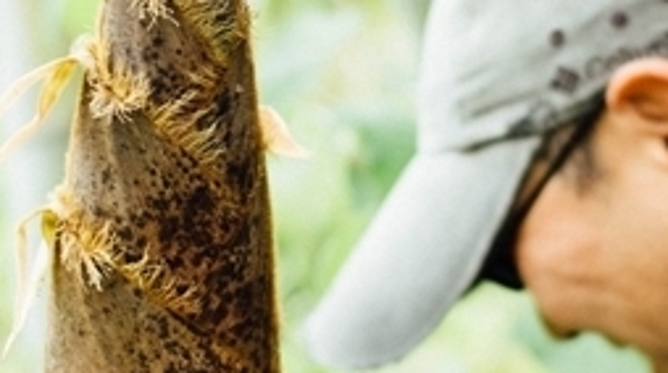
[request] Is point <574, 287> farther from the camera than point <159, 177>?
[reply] yep
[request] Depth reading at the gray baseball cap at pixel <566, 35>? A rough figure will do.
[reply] 102 cm
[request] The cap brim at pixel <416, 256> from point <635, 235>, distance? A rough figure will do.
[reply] 9 cm
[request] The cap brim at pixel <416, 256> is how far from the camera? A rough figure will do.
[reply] 107 cm
